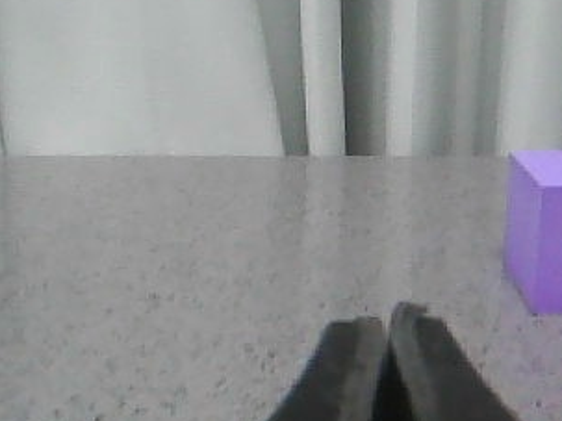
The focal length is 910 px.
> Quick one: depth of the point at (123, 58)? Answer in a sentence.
It's 656 mm away.
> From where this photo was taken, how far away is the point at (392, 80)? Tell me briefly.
Maybe 658 mm.
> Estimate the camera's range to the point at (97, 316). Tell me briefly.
Estimated at 414 mm.
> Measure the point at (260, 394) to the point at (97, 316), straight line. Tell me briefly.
Straight line: 103 mm.
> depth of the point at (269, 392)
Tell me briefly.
About 346 mm from the camera.
